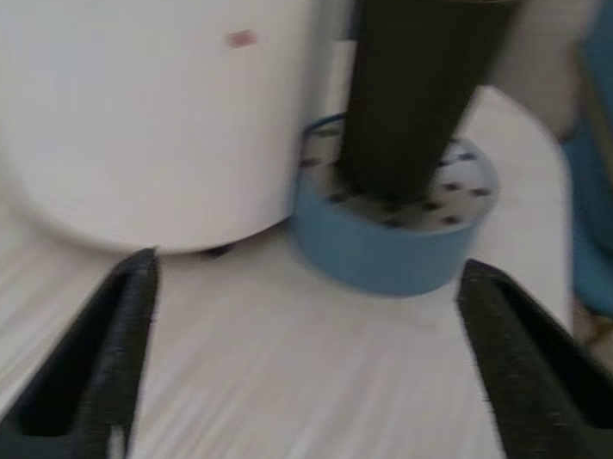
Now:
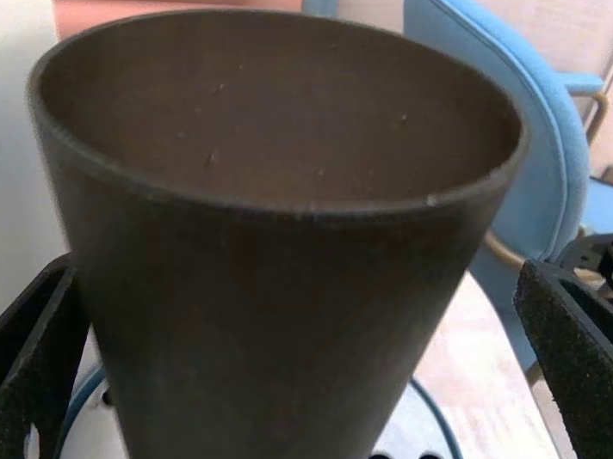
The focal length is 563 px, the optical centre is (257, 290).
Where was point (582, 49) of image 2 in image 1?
out of view
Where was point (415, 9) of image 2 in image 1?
out of view
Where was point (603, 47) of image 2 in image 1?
out of view
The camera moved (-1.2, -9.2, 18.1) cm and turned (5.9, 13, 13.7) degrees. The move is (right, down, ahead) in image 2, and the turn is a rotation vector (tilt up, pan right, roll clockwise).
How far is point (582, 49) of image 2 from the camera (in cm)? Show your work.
Same point in image 1: out of view, so can't triangulate
Depth ≈ 120.2 cm
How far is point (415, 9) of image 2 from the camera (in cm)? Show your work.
Same point in image 1: out of view, so can't triangulate
Depth ≈ 78.3 cm
